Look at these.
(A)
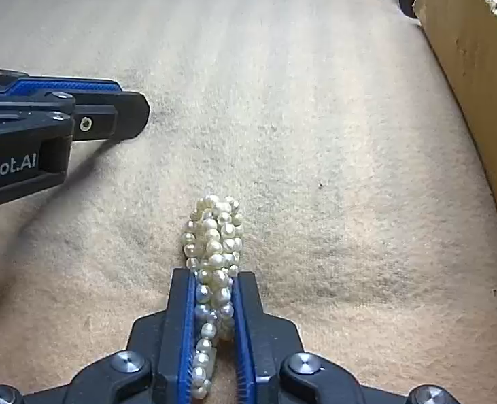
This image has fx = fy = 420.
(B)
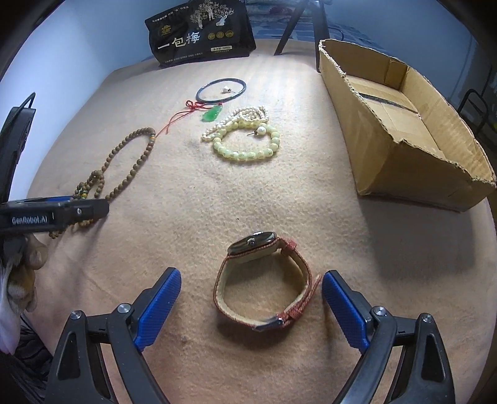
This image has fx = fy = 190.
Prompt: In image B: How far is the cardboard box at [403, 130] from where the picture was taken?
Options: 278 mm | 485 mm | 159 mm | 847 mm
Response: 159 mm

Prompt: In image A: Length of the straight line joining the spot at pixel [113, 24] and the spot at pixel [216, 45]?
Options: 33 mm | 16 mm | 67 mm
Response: 67 mm

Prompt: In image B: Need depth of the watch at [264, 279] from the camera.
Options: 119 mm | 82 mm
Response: 119 mm

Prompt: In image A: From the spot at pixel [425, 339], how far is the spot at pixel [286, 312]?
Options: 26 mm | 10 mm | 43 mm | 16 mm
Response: 43 mm

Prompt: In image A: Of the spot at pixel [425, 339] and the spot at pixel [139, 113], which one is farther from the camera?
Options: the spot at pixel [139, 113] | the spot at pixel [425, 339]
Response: the spot at pixel [139, 113]

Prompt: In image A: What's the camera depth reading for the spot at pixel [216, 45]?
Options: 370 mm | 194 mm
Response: 194 mm

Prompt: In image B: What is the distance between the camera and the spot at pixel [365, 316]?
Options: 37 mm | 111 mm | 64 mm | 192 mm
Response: 64 mm

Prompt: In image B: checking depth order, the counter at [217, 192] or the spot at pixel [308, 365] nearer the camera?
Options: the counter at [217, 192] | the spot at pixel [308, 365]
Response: the spot at pixel [308, 365]

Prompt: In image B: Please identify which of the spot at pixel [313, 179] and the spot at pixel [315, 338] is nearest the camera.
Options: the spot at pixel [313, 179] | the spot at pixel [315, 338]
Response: the spot at pixel [315, 338]

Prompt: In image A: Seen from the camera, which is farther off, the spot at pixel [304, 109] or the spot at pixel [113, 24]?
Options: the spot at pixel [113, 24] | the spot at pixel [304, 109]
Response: the spot at pixel [113, 24]

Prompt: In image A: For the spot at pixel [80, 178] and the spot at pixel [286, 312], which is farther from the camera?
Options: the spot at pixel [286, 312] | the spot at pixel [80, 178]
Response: the spot at pixel [80, 178]

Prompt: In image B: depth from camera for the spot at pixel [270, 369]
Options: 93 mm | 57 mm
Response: 93 mm

